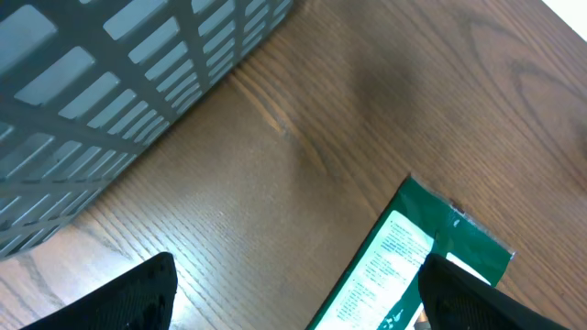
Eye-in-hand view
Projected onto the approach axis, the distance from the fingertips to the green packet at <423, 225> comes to 0.174 meters.
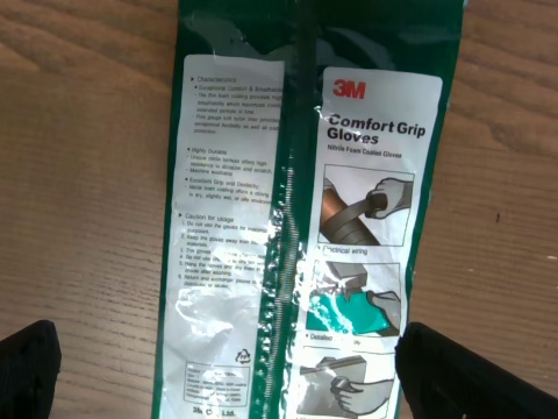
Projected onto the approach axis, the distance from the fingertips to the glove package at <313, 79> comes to 0.119 meters.
